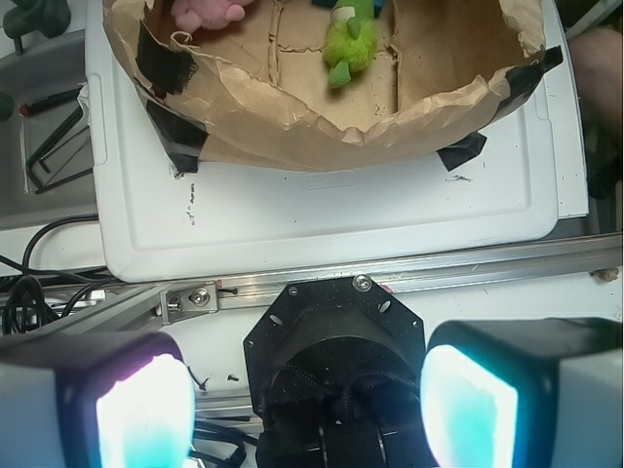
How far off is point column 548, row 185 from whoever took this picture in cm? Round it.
About 28 centimeters.
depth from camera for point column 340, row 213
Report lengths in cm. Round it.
About 28 centimeters.
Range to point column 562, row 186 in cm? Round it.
About 28 centimeters.
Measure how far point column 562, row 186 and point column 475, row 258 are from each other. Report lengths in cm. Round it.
About 11 centimeters.
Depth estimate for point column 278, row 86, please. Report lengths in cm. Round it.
About 27 centimeters.
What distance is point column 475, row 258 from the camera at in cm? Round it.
About 28 centimeters.
